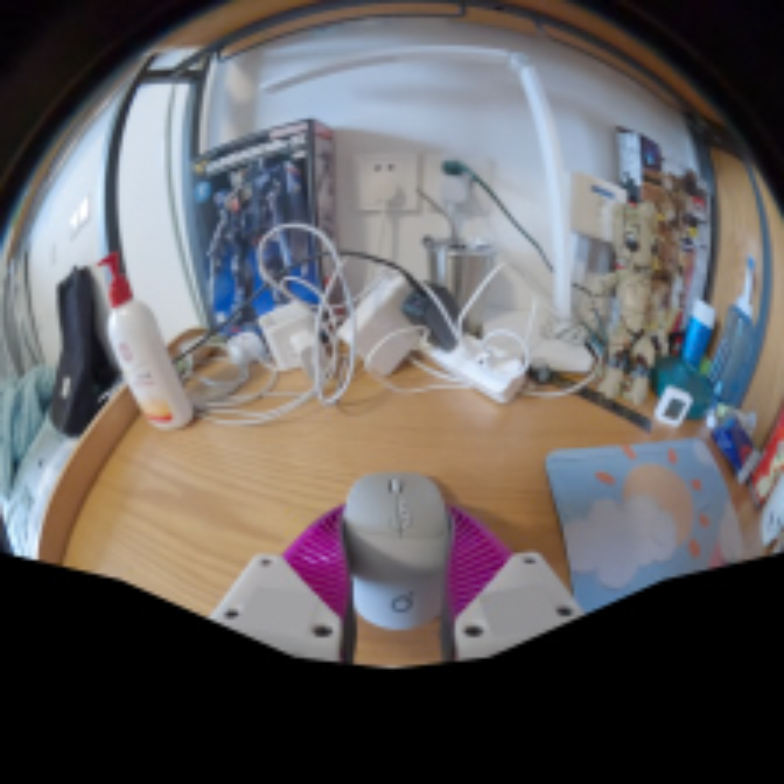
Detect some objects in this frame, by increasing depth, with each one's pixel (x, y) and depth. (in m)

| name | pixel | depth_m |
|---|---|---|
| white pump bottle | [134, 337] | 0.203 |
| black power adapter | [418, 306] | 0.271 |
| white power strip | [495, 372] | 0.274 |
| beige robot figure | [621, 365] | 0.277 |
| white power adapter | [379, 313] | 0.286 |
| white power adapter | [302, 344] | 0.315 |
| white power adapter | [278, 327] | 0.321 |
| white power adapter | [246, 348] | 0.376 |

